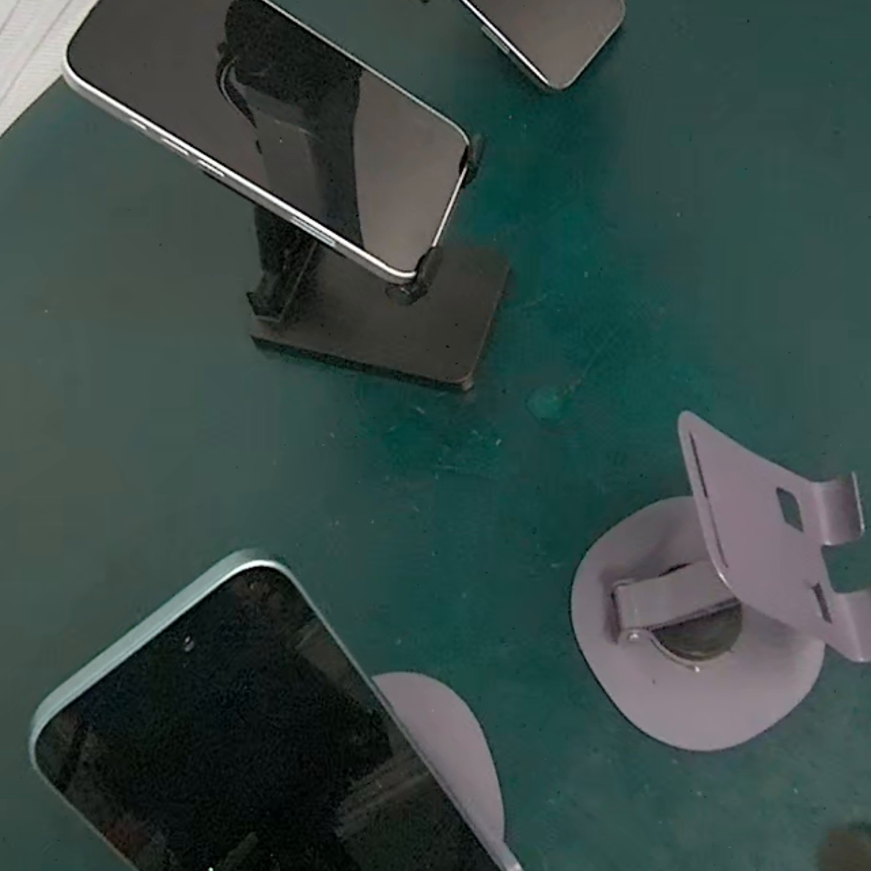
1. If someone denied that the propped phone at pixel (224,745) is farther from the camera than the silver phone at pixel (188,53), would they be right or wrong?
Right.
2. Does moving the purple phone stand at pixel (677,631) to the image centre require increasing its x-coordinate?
No.
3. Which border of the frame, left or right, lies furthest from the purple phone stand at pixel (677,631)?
Left.
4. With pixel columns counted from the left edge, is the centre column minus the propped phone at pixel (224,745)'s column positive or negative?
Positive.
